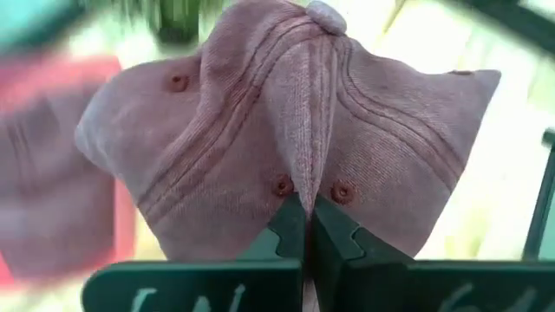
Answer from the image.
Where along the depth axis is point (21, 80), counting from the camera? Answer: Roughly 31.3 centimeters.
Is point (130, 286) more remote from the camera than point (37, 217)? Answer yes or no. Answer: No.
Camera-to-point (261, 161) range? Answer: Roughly 11.6 centimeters.
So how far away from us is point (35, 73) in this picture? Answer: Roughly 31.9 centimeters.
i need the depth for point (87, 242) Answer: Roughly 29.3 centimeters.
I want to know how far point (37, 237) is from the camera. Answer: Roughly 29.2 centimeters.
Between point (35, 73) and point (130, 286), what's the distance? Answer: Roughly 40.3 centimeters.
